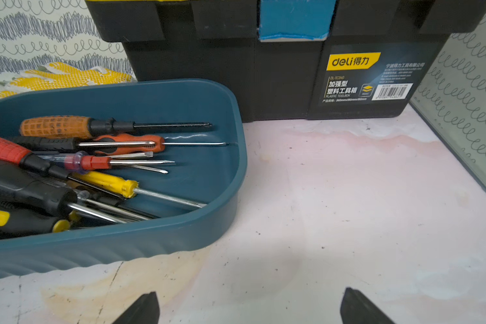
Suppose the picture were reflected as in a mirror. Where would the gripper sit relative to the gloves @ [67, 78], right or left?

left

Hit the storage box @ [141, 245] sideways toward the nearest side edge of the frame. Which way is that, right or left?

left

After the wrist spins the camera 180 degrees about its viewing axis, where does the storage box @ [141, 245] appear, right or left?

right

